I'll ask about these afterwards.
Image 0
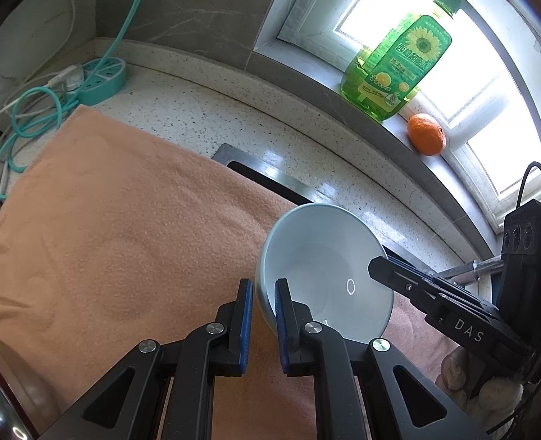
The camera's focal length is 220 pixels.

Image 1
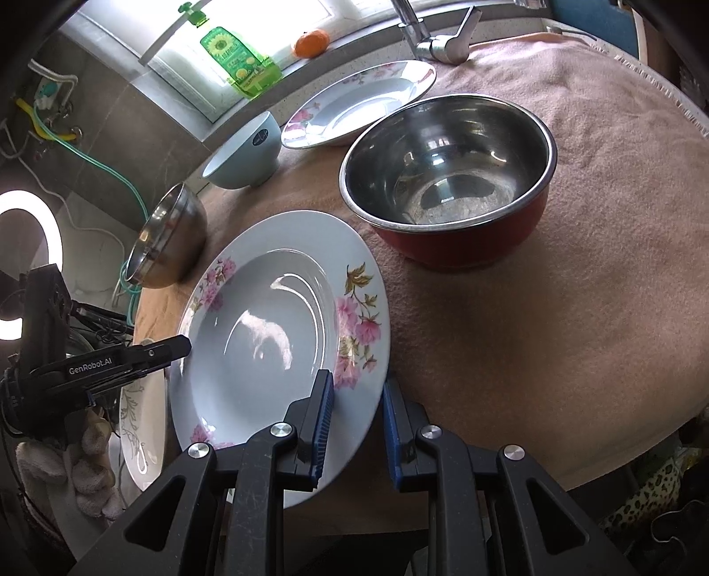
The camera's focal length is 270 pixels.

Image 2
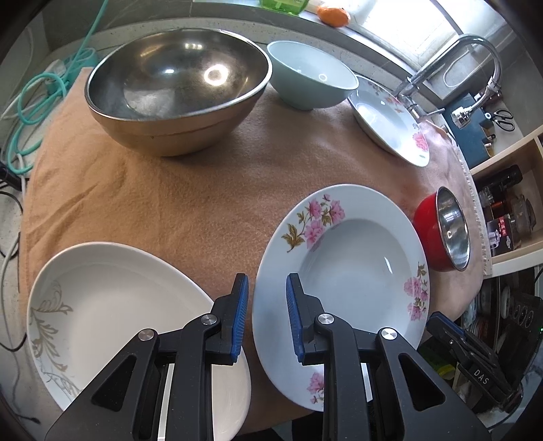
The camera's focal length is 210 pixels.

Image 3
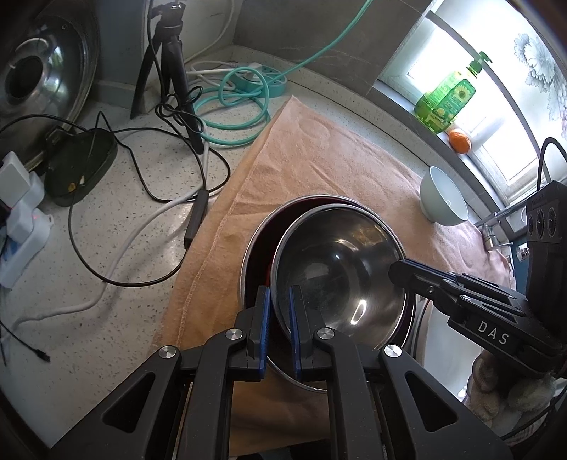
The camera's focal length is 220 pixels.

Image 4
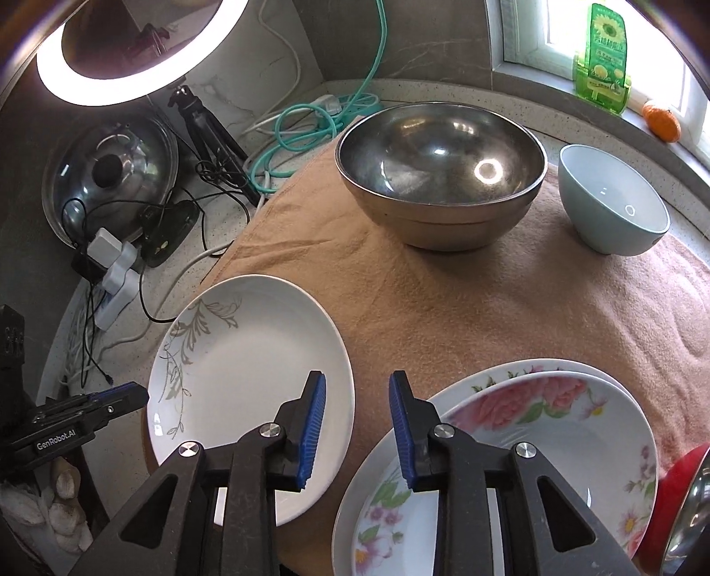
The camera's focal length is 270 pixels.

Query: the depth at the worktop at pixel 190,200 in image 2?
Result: 15.4 centimeters.
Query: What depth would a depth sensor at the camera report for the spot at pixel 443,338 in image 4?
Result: 16.7 centimeters.
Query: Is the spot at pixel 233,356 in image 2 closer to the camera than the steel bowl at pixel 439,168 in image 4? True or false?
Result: True.
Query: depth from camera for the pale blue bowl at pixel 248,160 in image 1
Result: 23.9 centimeters.
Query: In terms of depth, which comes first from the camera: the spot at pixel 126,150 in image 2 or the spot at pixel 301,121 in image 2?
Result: The spot at pixel 126,150 in image 2.
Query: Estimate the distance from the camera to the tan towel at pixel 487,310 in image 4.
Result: 16.5 centimeters.
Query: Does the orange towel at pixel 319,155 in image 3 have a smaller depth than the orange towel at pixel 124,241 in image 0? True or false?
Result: False.
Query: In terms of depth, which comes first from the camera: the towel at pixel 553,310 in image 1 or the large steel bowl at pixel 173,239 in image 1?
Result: The towel.
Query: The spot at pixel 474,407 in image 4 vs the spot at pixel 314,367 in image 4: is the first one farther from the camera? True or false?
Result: False.
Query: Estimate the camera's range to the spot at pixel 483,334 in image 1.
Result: 12.3 centimeters.
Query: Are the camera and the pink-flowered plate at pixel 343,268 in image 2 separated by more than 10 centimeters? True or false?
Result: True.
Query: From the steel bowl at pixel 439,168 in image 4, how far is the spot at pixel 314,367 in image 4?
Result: 17.2 centimeters.
